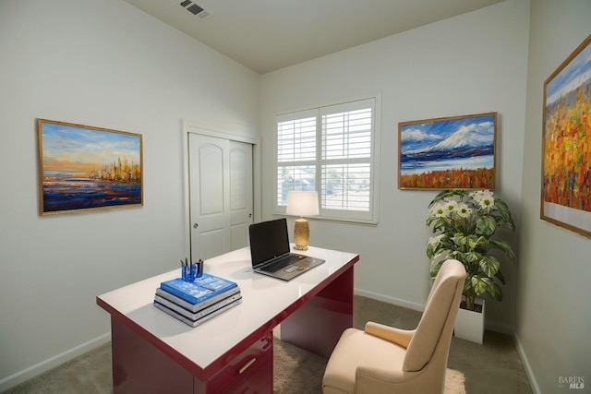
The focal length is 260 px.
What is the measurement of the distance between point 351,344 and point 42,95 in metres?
2.68

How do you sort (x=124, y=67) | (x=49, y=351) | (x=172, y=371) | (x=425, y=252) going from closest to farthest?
1. (x=172, y=371)
2. (x=49, y=351)
3. (x=124, y=67)
4. (x=425, y=252)

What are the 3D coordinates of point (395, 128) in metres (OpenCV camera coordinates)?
(1.10, -0.75, 2.86)

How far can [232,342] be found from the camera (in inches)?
38.3

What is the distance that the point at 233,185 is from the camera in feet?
11.6

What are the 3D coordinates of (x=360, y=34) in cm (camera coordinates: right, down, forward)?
(70, -176, 283)

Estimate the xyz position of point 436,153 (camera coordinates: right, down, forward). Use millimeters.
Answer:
(1420, -438, 2633)

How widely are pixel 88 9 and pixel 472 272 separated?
3.84m

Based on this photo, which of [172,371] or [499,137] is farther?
[499,137]

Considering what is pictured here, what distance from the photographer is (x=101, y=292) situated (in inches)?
87.7

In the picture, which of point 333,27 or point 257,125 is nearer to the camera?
point 333,27

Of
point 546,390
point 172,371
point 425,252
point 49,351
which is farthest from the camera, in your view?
point 425,252

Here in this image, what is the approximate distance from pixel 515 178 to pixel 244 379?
2.64 metres

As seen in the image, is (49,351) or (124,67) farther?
(124,67)

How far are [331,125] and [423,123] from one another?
107 centimetres

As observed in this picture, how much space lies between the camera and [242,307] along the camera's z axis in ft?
4.05

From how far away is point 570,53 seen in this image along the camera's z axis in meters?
1.39

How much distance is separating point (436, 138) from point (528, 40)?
102 centimetres

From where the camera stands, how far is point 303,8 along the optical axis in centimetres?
240

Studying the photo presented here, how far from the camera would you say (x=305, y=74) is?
11.4 ft

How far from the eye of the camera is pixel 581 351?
1.18 metres

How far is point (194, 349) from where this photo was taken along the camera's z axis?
3.05ft

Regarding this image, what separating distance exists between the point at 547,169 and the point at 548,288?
29.0 inches
